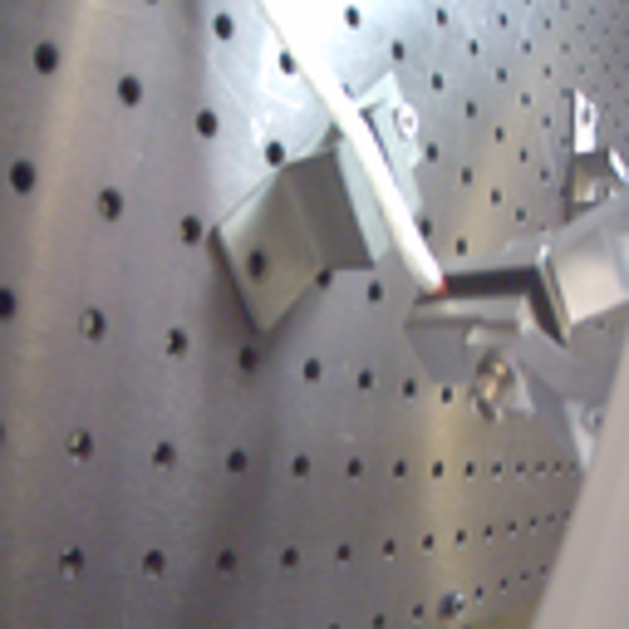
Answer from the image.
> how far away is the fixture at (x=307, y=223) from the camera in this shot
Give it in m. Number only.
0.16
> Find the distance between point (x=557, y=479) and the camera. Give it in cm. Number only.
29
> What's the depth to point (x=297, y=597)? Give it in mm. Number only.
174
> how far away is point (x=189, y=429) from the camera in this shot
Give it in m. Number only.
0.15
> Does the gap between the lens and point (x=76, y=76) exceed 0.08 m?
Yes
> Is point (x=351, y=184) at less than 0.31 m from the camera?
Yes
